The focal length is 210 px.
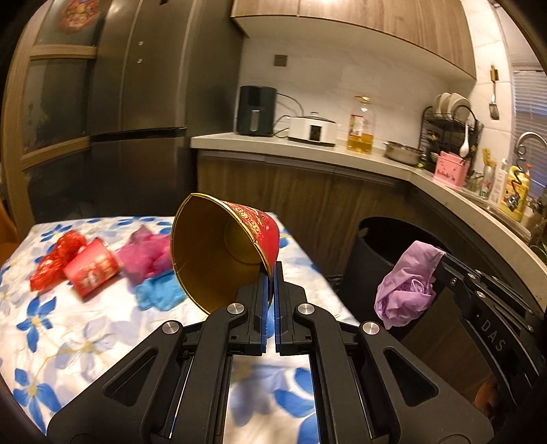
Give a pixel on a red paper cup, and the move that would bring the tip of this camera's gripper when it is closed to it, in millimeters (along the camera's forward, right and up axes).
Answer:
[219,253], offset (34, -42, 6)

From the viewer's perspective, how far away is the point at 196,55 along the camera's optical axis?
64.9 cm

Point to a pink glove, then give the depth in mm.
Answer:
(144, 256), 232 mm

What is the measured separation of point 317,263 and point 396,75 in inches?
53.53

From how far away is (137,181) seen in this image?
0.845m

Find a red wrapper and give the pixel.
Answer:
(55, 263)

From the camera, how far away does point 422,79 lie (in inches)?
36.76

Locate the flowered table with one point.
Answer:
(68, 342)

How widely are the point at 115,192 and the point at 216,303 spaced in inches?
44.50

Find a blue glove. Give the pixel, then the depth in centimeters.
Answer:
(157, 294), 22.8 centimeters

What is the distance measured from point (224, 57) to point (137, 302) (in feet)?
3.982

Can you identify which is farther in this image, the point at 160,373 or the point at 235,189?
the point at 235,189

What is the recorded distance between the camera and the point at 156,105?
2.234ft

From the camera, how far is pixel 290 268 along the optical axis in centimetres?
36.7

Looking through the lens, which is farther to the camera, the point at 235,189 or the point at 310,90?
the point at 310,90

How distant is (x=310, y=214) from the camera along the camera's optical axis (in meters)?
0.914

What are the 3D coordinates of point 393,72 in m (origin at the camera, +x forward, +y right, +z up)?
(0.979, 0.832, 0.993)

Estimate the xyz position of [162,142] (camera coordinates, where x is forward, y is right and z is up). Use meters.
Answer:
(0.750, -0.457, 0.313)

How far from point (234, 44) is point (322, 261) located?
1368mm

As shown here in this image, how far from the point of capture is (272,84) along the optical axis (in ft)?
3.856

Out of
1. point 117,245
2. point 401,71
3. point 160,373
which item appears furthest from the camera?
point 401,71

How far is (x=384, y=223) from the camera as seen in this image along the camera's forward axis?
0.429 meters
